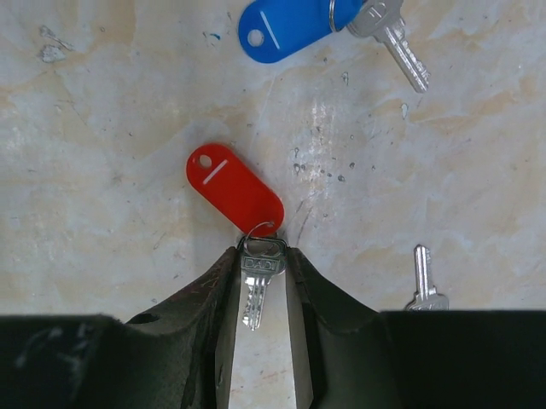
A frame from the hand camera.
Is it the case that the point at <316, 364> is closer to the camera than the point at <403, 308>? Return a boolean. True
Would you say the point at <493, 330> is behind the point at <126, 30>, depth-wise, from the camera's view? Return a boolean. False
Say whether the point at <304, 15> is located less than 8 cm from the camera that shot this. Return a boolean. False
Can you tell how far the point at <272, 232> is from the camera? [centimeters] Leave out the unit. 15.0
